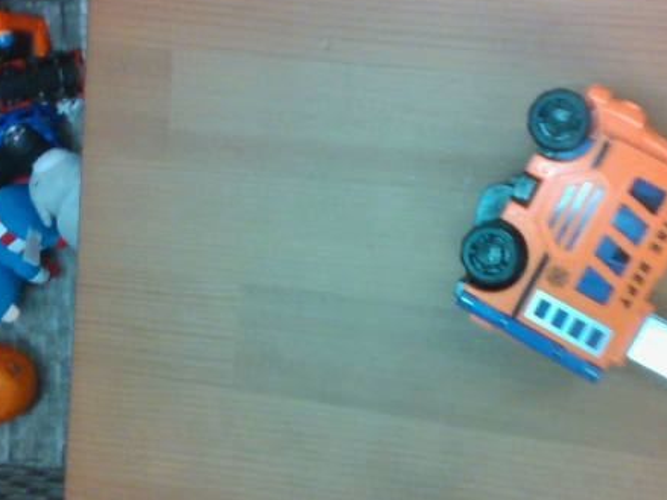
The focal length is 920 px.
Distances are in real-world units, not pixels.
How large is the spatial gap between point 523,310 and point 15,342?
2.609ft

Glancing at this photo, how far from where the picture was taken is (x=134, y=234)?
376 mm

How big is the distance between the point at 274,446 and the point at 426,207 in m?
0.111

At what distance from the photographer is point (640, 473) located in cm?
32.6

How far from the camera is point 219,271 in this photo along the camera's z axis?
0.368 metres

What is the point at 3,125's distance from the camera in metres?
0.915

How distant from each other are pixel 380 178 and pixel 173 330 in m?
0.104

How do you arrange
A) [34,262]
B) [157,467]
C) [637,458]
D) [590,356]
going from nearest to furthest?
[590,356] < [637,458] < [157,467] < [34,262]

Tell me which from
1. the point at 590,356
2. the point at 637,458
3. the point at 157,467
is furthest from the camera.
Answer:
the point at 157,467

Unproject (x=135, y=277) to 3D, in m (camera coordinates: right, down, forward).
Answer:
(-0.080, 0.011, 0.377)

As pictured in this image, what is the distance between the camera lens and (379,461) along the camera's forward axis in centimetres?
35.2

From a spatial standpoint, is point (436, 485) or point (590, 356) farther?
point (436, 485)

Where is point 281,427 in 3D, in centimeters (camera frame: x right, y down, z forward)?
(-2.0, 7.0, 36.2)

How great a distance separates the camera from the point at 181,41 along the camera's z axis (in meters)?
0.368

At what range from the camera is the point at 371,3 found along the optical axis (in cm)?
34.8

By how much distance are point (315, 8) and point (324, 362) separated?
13.6 cm

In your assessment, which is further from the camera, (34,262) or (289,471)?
(34,262)

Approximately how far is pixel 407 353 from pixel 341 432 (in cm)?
4.1

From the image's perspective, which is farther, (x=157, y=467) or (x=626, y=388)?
(x=157, y=467)

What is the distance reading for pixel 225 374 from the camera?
0.368 meters

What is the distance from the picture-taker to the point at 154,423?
377mm

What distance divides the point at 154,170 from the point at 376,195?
0.300 feet

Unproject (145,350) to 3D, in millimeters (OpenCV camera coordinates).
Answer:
(-76, 41, 376)
